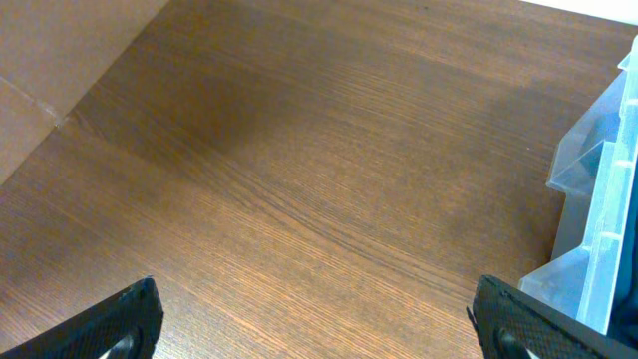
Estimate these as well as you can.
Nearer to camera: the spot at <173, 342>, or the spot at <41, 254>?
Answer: spot at <173, 342>
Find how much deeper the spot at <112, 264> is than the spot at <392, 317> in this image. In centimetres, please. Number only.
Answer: 4.7
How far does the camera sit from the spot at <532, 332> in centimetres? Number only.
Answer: 7.0
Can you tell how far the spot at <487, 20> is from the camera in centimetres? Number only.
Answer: 44.0
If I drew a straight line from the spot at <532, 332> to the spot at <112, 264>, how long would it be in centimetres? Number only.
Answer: 39.6
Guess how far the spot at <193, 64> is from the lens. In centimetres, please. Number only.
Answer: 45.8
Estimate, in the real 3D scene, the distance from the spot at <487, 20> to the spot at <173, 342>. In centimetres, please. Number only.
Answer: 54.5
